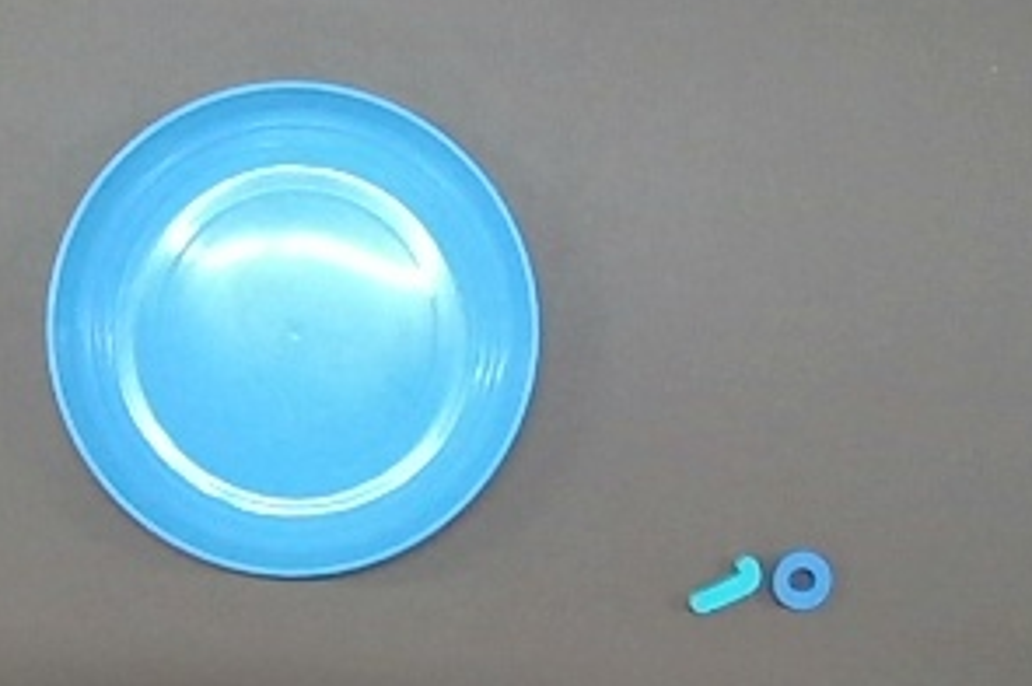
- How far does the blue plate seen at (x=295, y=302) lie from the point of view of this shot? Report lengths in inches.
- approx. 22.1 in
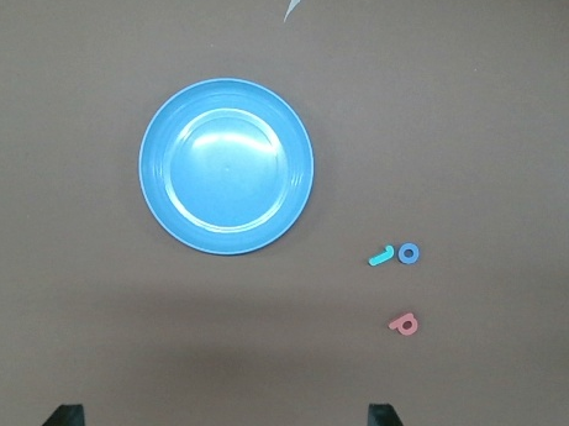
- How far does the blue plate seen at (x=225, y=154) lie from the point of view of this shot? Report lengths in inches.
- approx. 21.9 in
